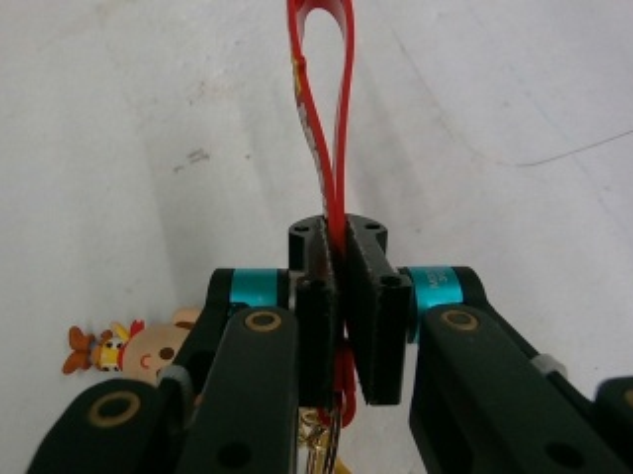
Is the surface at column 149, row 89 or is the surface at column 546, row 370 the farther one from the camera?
I think the surface at column 149, row 89.
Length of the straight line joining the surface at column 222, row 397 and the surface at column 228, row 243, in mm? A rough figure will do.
About 113 mm apart.
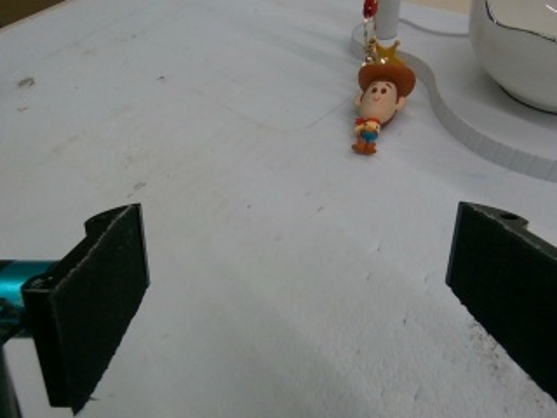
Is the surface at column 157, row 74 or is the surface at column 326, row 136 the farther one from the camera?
I think the surface at column 157, row 74.
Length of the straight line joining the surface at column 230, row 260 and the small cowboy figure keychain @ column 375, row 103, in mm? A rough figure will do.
About 146 mm apart.
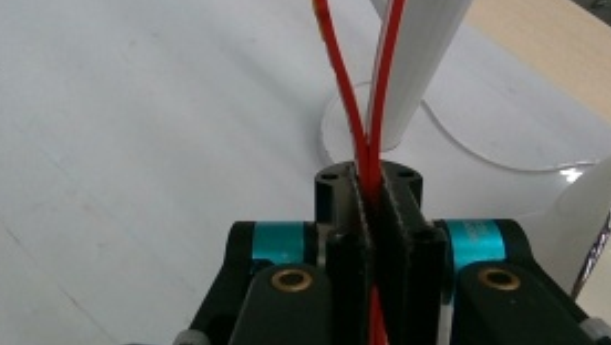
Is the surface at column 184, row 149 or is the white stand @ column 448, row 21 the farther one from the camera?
I think the surface at column 184, row 149.
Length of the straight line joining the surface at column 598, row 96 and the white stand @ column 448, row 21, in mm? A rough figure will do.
About 181 mm apart.
